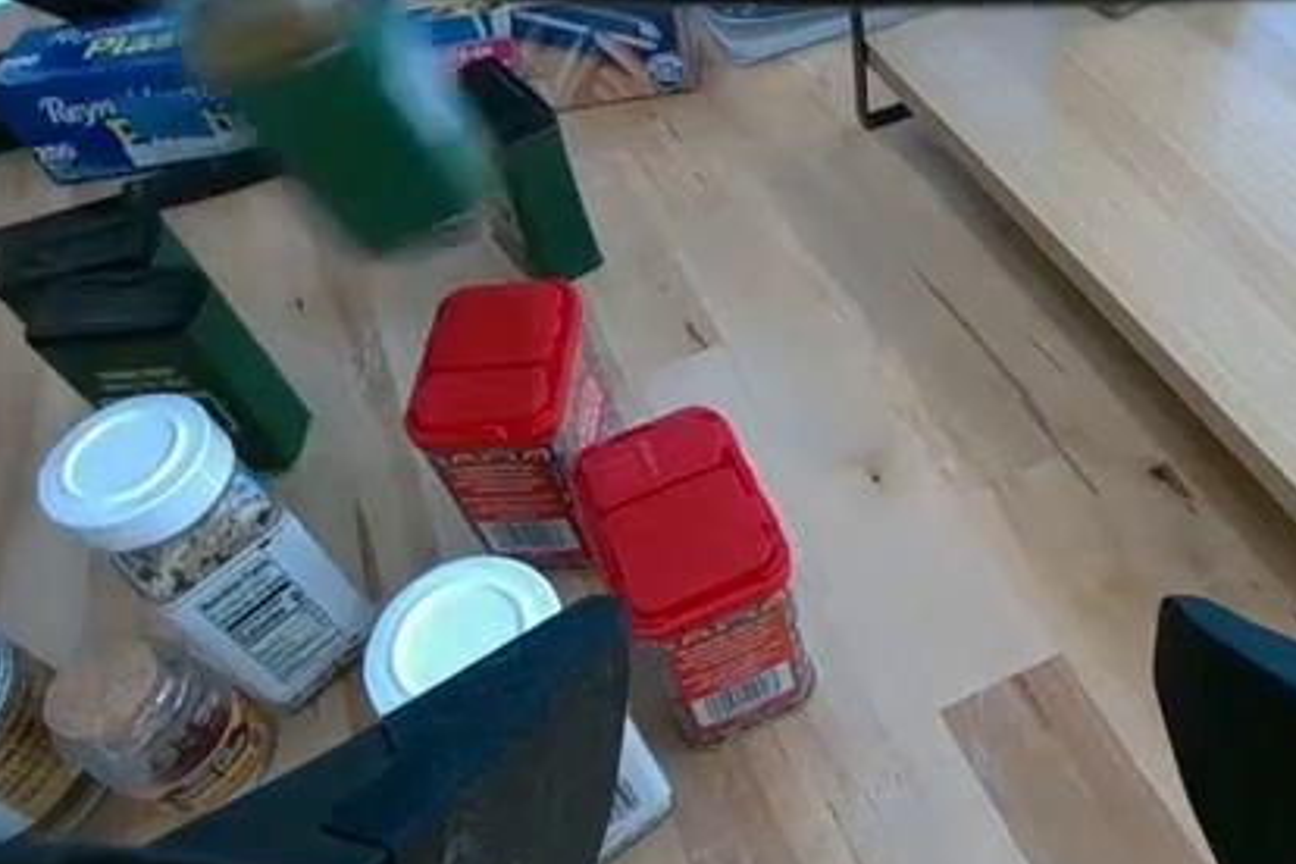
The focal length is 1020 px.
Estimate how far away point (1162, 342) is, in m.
0.340
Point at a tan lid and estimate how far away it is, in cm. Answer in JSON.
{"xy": [98, 696], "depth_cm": 27.7}
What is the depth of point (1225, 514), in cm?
34.6
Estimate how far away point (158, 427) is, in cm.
26.9
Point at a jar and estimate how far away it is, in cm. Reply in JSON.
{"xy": [145, 486], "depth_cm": 25.8}
